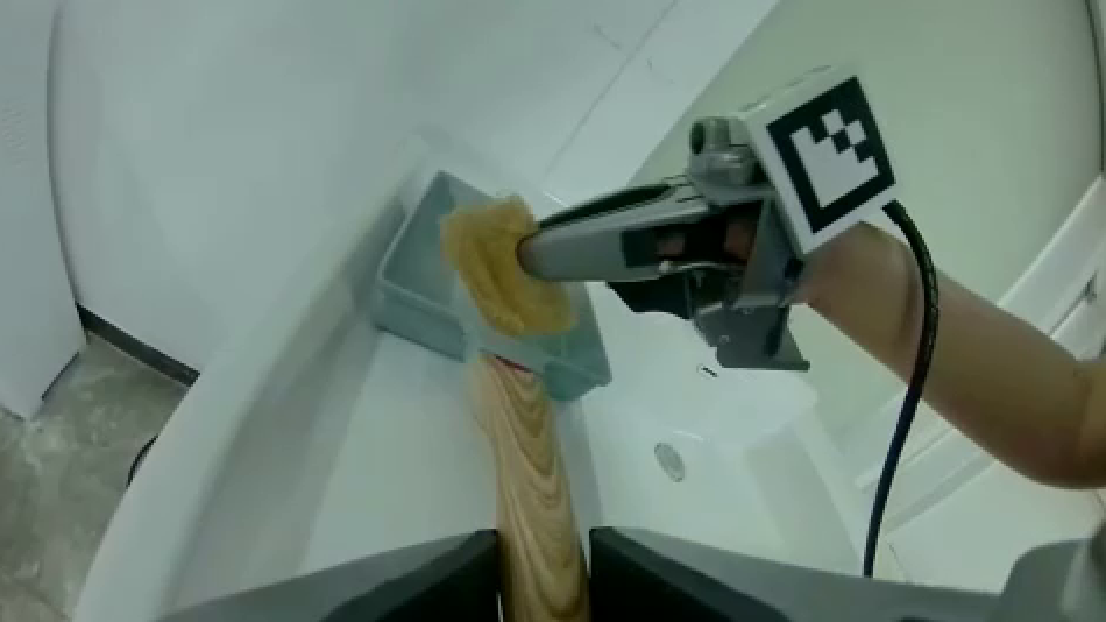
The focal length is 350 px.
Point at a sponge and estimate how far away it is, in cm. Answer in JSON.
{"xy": [478, 241], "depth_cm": 18.6}
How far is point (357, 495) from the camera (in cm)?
13.9
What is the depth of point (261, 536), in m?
0.10
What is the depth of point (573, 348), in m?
0.27
